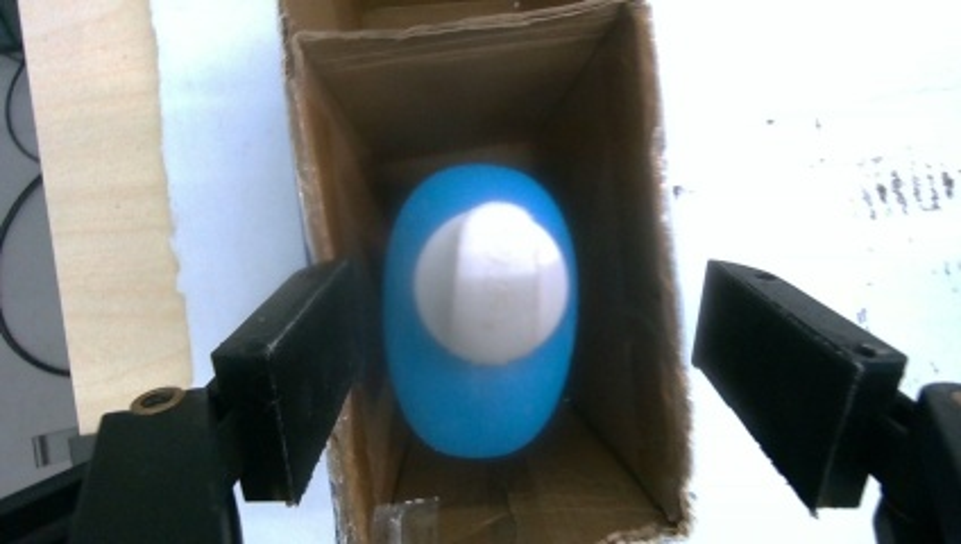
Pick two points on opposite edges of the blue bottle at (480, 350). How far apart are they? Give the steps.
Actual size ≈ 8.1 cm
Endpoints: (480, 164), (480, 456)
Size in the image = 456 - 164 = 292 px
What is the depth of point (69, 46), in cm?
30.5
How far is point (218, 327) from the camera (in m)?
0.30
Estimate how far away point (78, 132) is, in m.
0.30
